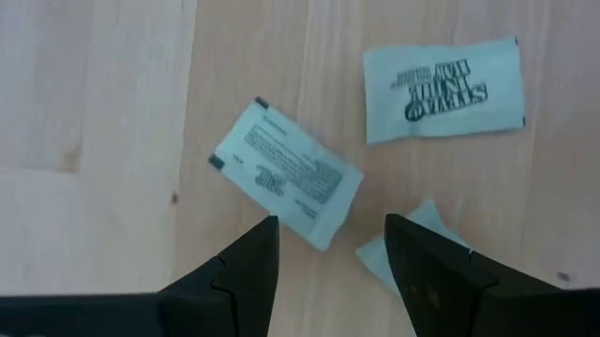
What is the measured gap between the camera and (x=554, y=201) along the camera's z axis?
0.12 meters

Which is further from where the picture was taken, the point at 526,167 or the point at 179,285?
the point at 526,167

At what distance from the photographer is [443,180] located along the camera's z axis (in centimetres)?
12.0

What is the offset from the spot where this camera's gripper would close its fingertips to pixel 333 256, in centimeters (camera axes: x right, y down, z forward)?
(0.3, 1.6, 1.6)

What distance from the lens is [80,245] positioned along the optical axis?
0.448 feet

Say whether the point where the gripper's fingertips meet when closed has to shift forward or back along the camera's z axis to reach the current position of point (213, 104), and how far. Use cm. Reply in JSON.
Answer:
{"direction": "forward", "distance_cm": 2.0}

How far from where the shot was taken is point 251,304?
0.07 meters

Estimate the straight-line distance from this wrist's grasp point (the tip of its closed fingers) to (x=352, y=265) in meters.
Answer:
0.03

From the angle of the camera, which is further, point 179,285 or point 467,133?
point 467,133

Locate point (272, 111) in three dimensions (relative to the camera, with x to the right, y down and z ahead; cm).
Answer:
(-1.3, -2.5, 12.6)

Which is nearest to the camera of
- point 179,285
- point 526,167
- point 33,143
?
point 179,285

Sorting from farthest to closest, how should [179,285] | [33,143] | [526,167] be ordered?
[33,143]
[526,167]
[179,285]

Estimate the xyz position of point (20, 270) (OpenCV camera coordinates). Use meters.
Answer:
(-0.131, 0.046, 0.140)

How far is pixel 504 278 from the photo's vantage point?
60 mm

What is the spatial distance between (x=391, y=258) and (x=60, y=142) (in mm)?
150

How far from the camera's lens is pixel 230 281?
0.202ft

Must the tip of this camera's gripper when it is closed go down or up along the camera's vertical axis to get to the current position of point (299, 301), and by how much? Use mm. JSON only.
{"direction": "down", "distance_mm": 36}

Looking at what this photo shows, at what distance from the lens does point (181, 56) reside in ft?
0.43

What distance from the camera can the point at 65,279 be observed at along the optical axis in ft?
0.45

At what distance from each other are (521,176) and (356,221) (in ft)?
0.22

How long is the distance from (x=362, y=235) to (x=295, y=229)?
2.7 centimetres

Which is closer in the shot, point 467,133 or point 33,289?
point 467,133

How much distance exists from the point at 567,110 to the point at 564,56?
0.82 inches

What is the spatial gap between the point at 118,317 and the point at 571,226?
14.9 cm

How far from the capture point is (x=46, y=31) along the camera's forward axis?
0.14 m

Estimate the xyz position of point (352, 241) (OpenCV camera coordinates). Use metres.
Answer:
(0.021, 0.028, 0.124)

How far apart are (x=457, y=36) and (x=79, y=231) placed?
0.597 ft
